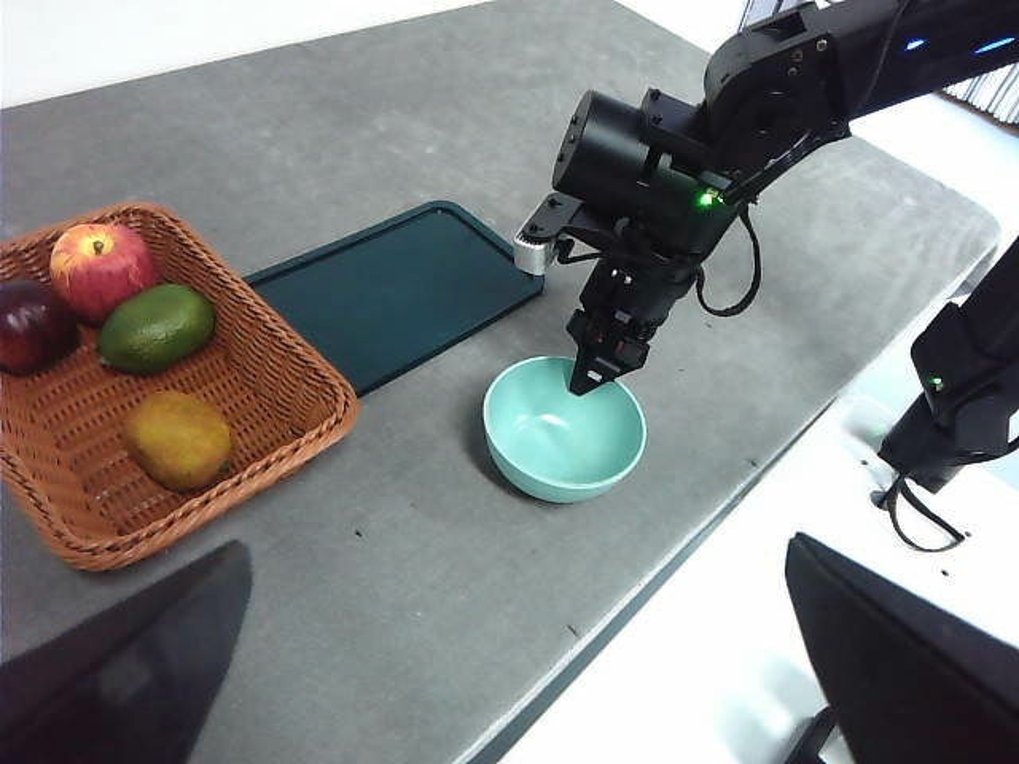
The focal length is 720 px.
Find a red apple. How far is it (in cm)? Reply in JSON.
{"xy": [101, 263], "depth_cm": 52.1}
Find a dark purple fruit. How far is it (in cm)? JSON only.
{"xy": [31, 327], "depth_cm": 49.8}
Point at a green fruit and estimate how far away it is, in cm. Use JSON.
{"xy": [156, 327], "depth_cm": 51.6}
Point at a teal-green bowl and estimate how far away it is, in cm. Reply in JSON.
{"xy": [566, 440], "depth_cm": 57.1}
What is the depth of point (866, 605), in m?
0.096
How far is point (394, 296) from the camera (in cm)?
65.6
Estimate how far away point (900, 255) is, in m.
0.842
